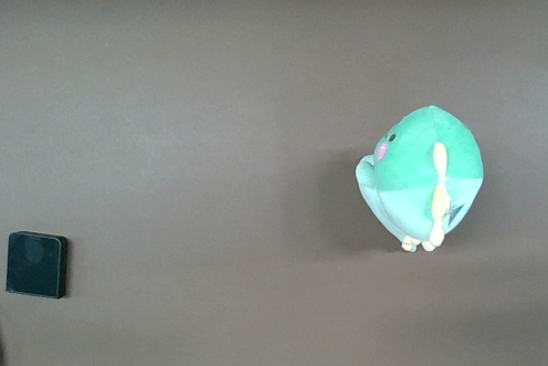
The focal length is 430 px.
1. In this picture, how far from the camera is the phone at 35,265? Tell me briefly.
Maybe 22.5in.
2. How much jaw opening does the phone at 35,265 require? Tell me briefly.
It measures about 3.0in.
